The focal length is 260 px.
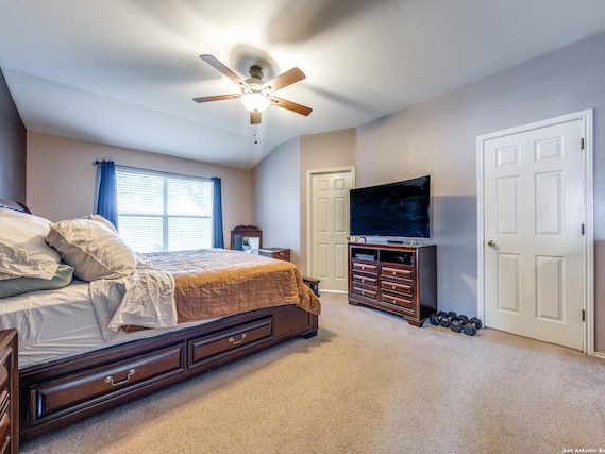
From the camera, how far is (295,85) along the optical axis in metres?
2.84

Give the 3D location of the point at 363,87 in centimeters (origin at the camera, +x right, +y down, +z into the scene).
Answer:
(68, -154, 286)

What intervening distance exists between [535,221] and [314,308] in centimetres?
220

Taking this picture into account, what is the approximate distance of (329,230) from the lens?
426cm

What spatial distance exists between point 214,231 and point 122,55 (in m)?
3.22

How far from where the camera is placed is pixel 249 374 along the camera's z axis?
1.90 metres

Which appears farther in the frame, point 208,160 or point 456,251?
point 208,160

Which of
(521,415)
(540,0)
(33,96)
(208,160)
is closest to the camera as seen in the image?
(521,415)

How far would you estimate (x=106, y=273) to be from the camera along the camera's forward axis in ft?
5.19

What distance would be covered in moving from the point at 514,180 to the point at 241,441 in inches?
119

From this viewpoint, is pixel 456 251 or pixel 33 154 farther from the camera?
pixel 33 154

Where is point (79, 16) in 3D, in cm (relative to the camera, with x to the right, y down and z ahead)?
(-161, -153, 197)

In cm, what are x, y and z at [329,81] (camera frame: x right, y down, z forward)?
(29, -155, 276)

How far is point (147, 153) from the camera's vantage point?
450cm

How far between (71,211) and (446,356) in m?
5.01

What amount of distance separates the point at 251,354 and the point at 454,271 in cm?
231

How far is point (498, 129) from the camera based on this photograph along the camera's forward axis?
2.53m

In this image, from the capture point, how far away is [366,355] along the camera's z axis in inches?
84.1

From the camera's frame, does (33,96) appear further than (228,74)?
Yes

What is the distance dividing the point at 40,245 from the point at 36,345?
1.66 feet

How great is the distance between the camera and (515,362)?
196 centimetres

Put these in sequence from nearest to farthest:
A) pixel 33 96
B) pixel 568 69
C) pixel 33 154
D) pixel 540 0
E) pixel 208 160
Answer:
pixel 540 0 → pixel 568 69 → pixel 33 96 → pixel 33 154 → pixel 208 160

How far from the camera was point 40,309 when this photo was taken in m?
1.33
